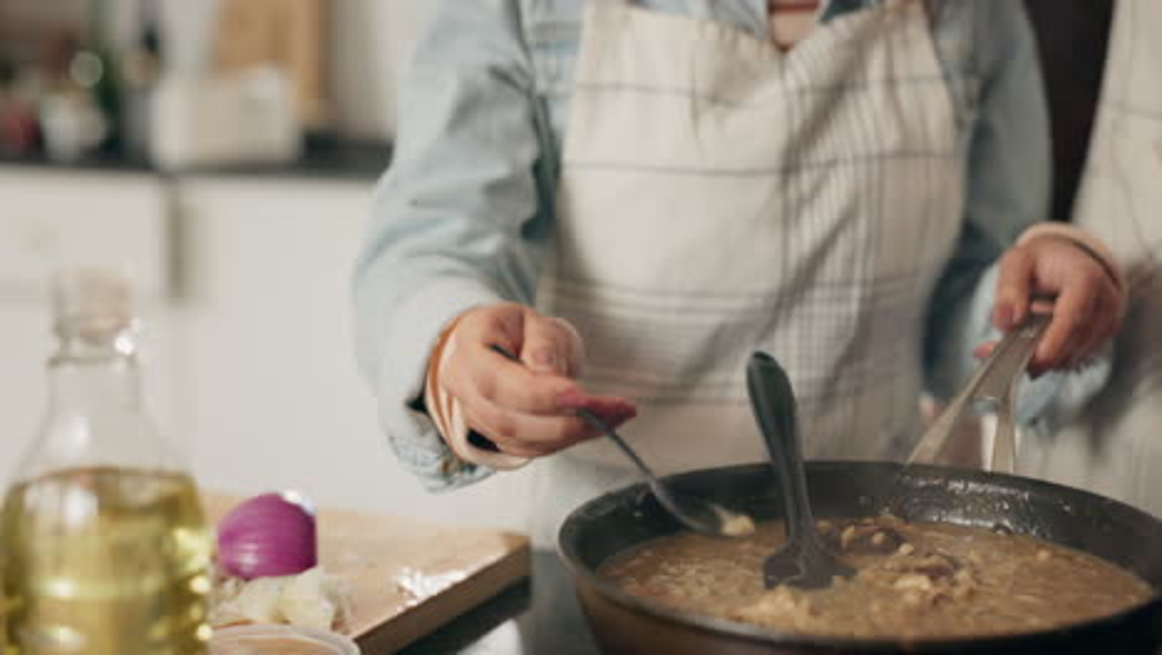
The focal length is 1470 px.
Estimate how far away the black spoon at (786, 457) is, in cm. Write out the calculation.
Opposite edges: (772, 356), (793, 587)
Physical size across the view ≈ 13.6 cm
Apparent size = √((793 - 772)² + (587 - 356)²) = 232 px
Depth = focal length × physical size / apparent size = 1470 × 13.6 / 232 = 86.2 cm
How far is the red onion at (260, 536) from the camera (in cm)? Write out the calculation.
Opposite edges: (216, 536), (317, 536)
Physical size across the view ≈ 7.0 cm
Apparent size = 317 - 216 = 101 px
Depth = focal length × physical size / apparent size = 1470 × 7.0 / 101 = 101.9 cm
